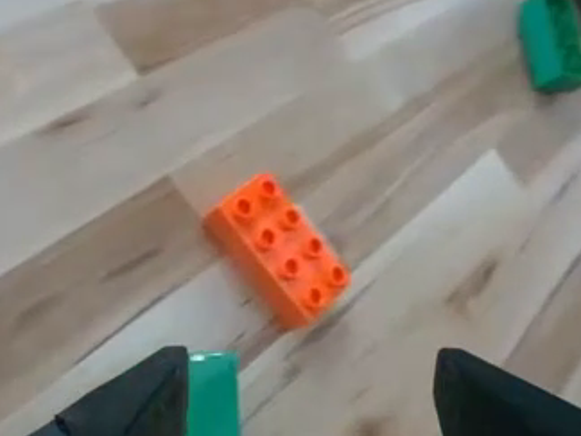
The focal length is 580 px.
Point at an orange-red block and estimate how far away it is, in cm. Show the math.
Location: (294, 271)
Edges: (233, 193), (326, 310)
Apparent span = √((326 − 233)² + (310 − 193)²) = 149 px
Real span ≈ 6.3 cm
Distance = focal length × real span / apparent span = 580 × 6.3 / 149 = 24.5 cm
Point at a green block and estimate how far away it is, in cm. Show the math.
Location: (549, 26)
Edges: (523, 48), (579, 35)
Apparent span = √((579 − 523)² + (48 − 35)²) = 57 px
Real span ≈ 3.8 cm
Distance = focal length × real span / apparent span = 580 × 3.8 / 57 = 38.7 cm
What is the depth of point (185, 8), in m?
0.280
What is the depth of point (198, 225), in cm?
25.5
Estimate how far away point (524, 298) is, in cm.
33.0
